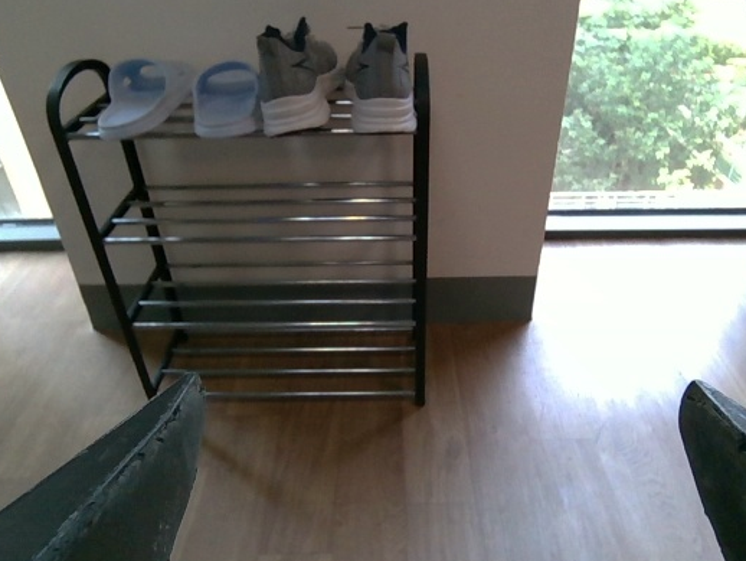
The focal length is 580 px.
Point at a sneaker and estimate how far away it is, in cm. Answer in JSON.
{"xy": [378, 80], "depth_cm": 70.7}
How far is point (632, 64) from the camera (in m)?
1.314
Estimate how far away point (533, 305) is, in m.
1.249
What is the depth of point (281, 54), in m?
0.682
